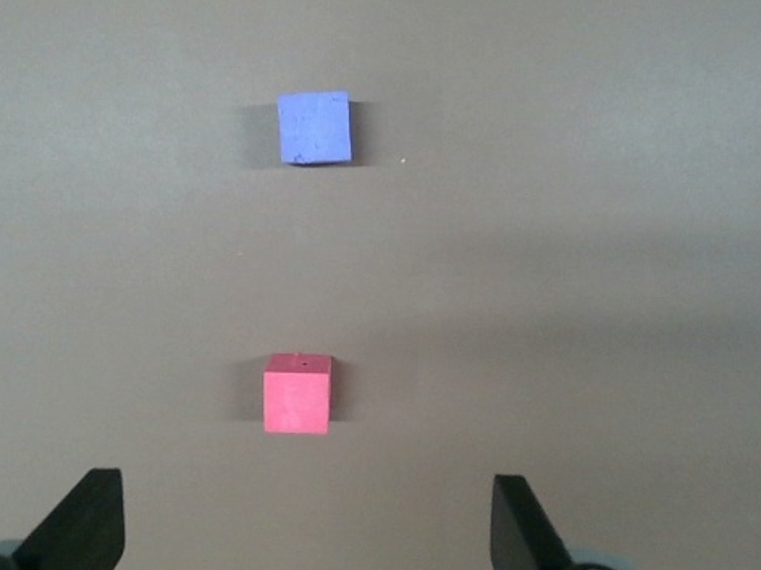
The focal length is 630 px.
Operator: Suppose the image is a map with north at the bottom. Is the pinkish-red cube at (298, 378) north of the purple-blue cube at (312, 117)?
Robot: yes
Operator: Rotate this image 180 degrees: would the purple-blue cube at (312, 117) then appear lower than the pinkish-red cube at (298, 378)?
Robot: yes
